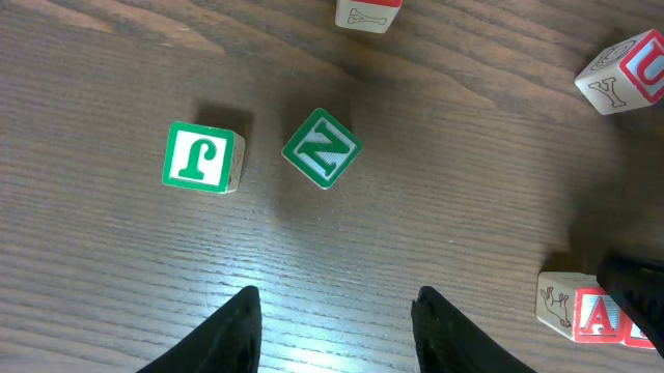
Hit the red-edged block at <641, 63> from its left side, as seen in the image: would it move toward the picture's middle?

no

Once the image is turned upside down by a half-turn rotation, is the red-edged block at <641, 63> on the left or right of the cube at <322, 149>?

left

